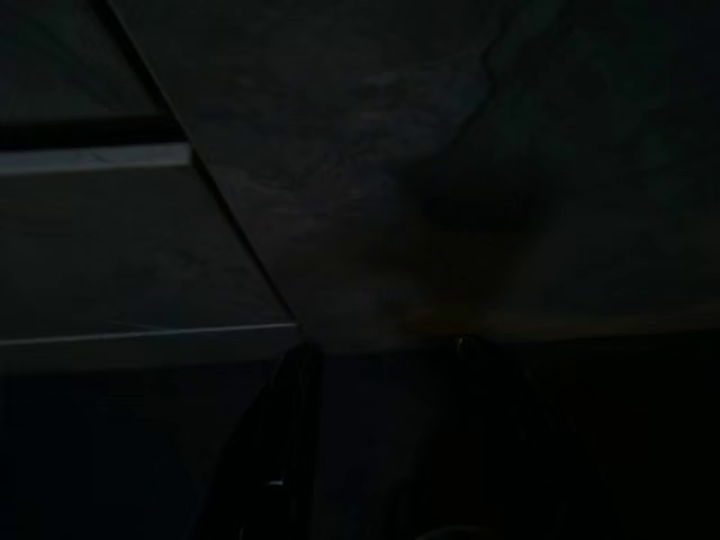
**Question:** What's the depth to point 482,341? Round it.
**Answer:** Roughly 0.11 meters.

